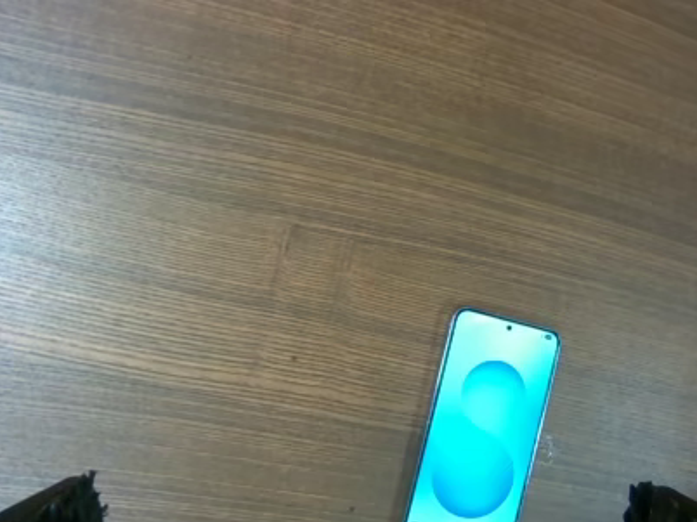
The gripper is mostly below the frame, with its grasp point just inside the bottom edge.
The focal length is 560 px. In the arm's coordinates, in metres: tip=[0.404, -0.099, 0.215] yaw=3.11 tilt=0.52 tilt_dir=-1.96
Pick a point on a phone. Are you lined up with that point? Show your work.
Phone: pixel (482, 439)
Where the gripper would land: (293, 381)
Error right in the image ~ 0.111 m
Error up in the image ~ -0.035 m
Image right, in the arm's axes = (cos(yaw), sin(yaw)) = (cos(3.11), sin(3.11)) = (-1.000, 0.032)
Image up, in the arm's axes = (-sin(yaw), cos(yaw)) = (-0.032, -1.000)
Move = error right * image right + error up * image up = 0.111 * (-1.000, 0.032) + (-0.035) * (-0.032, -1.000) = (-0.110, 0.039) m
New position = tip + move = (0.404, -0.099) + (-0.110, 0.039) = (0.294, -0.060) m
Distance to move = sqrt((-0.110)**2 + 0.039**2) = 0.117 m
Lined up (within 0.02 m)? 0.117 >= 0.02, so no
